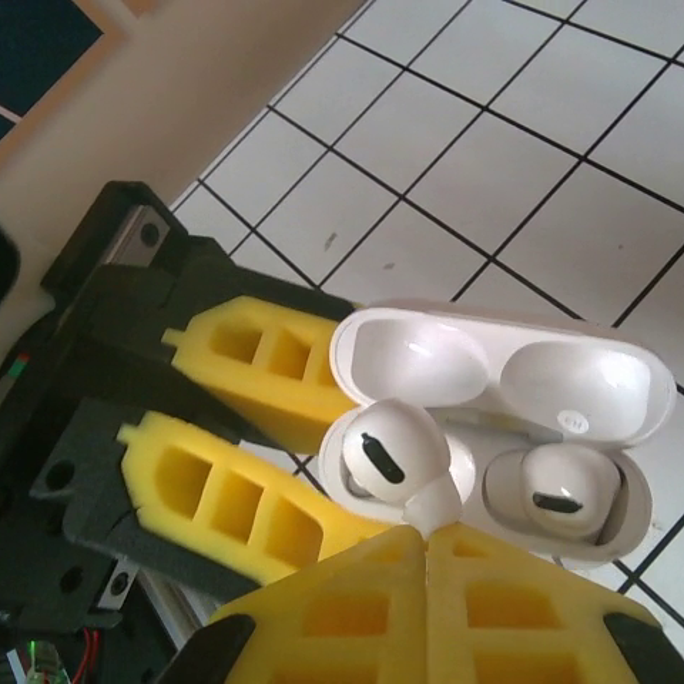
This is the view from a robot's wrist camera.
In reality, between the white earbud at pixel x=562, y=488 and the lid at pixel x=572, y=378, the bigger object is the lid.
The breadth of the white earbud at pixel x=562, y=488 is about 1.4 centimeters.
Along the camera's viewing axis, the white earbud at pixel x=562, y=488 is 9.0 centimeters out.
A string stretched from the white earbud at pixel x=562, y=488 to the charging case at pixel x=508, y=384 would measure 2.0 centimeters.
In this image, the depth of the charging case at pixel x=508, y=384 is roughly 9.9 centimeters.
